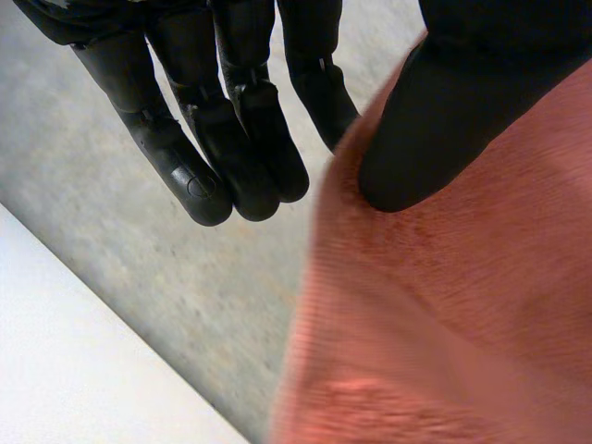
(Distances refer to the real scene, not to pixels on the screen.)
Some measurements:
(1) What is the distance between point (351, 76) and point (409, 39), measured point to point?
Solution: about 10.7 centimeters
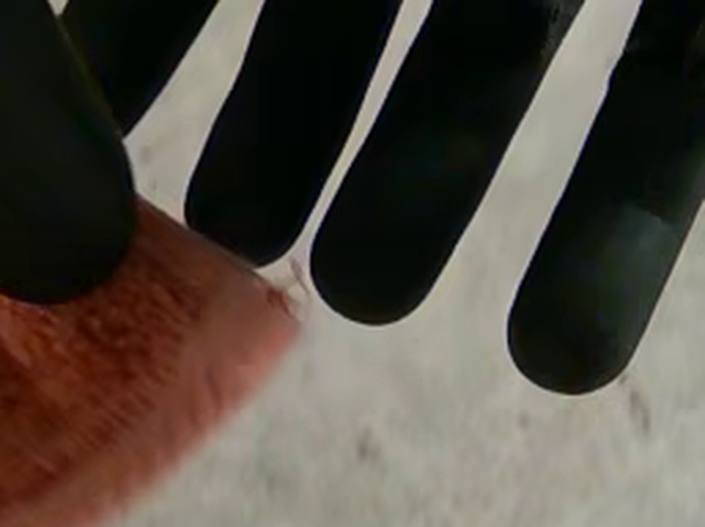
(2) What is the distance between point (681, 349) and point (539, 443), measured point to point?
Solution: about 9.2 centimeters
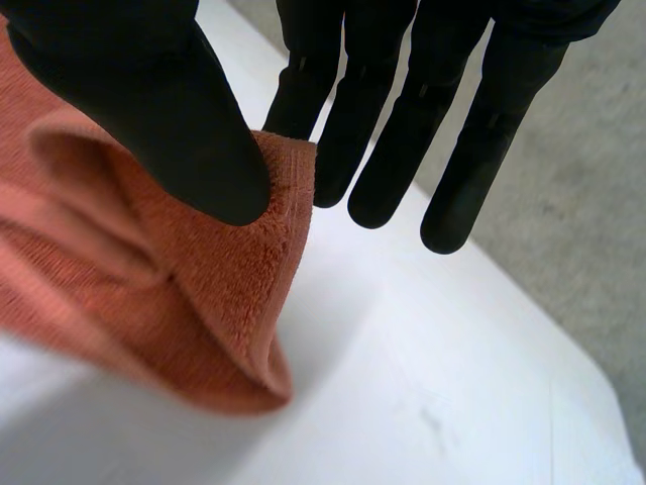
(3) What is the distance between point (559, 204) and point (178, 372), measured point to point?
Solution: about 54.5 centimeters
